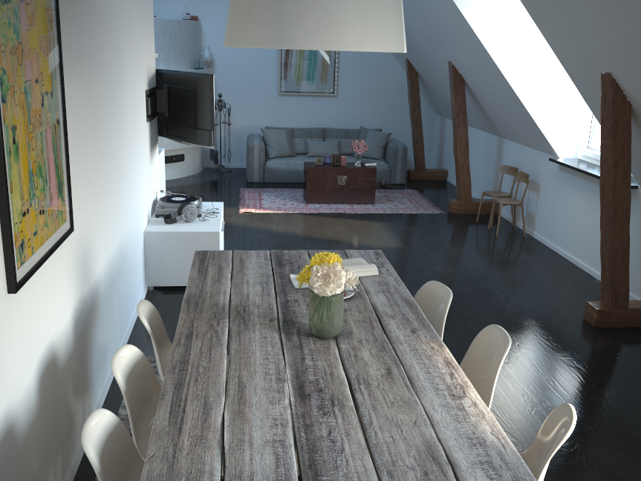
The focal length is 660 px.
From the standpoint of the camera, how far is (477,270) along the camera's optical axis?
6212mm

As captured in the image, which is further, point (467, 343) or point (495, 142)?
point (495, 142)

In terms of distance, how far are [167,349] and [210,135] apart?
2790 mm

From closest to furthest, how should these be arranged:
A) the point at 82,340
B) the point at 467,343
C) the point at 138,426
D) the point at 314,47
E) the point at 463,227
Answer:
the point at 314,47
the point at 138,426
the point at 82,340
the point at 467,343
the point at 463,227

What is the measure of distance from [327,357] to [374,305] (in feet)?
2.07

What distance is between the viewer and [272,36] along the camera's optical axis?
222cm

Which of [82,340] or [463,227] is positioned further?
[463,227]

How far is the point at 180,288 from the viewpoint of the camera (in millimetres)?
5492

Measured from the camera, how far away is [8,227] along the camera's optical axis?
2163mm

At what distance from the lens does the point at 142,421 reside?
2.64 m

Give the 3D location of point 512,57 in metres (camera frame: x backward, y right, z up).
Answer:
(-6.50, 1.88, 1.80)

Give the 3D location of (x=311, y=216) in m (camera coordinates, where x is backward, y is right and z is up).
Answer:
(-8.01, -0.11, 0.29)

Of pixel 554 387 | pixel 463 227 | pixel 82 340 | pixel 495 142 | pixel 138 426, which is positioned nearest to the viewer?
pixel 138 426

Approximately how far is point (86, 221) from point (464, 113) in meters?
5.76

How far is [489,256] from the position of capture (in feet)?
21.9

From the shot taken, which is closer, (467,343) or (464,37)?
(467,343)

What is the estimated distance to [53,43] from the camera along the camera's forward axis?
2.66 meters

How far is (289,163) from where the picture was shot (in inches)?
391

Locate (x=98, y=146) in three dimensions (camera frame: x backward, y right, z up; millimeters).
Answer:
(-3628, -1226, 521)

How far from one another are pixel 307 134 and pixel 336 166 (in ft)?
6.23

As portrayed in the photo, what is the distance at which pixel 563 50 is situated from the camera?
490 centimetres

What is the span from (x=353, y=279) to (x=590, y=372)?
7.71ft

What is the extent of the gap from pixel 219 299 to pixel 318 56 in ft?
26.9
